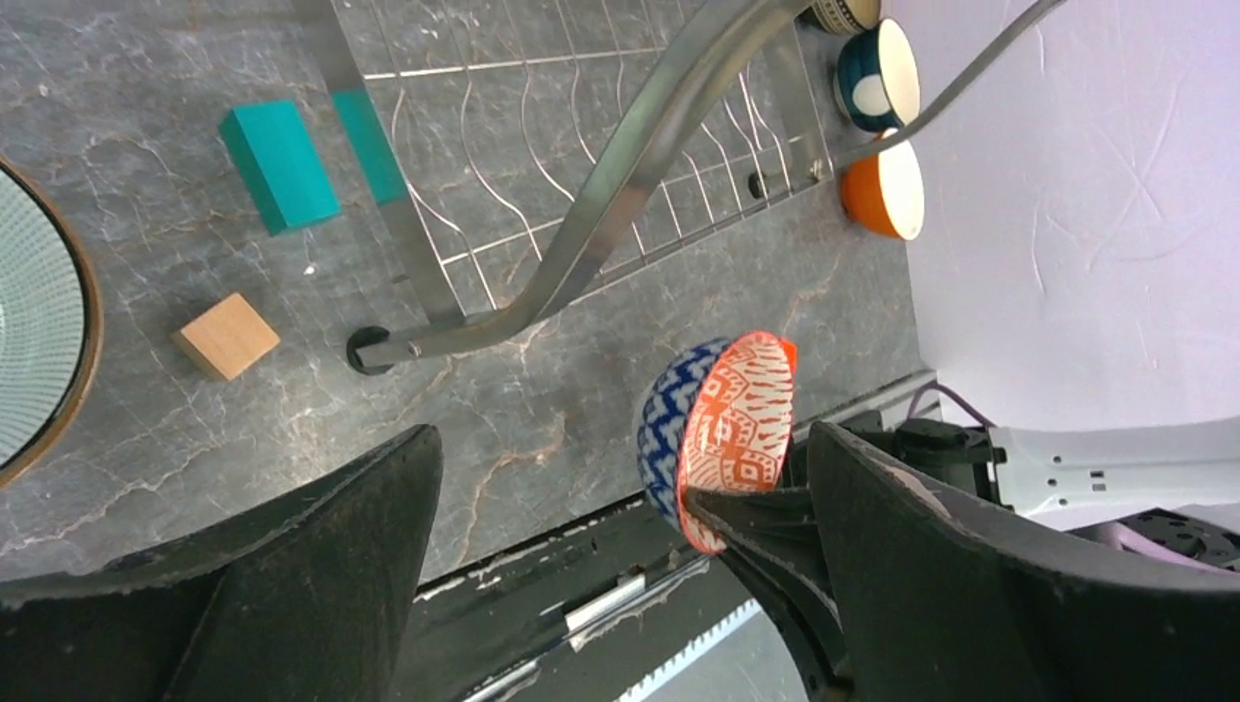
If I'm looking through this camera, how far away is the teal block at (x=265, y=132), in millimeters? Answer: 257mm.
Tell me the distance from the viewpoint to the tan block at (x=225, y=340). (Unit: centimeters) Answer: 24.1cm.
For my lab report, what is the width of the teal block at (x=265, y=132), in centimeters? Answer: 3.2cm.
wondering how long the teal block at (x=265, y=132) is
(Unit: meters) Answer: 0.051m.
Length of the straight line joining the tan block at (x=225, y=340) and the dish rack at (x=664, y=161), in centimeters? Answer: 18.9cm.
